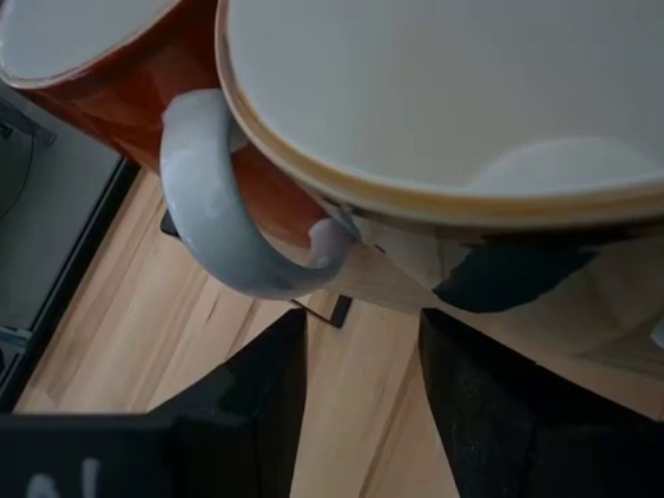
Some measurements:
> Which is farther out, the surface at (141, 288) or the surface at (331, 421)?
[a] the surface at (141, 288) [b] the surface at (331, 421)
a
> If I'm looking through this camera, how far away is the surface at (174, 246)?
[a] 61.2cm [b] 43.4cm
b
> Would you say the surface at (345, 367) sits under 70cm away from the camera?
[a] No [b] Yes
b
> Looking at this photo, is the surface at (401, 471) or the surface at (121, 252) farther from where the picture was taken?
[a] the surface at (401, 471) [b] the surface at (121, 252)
b
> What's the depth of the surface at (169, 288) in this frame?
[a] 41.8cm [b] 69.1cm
a
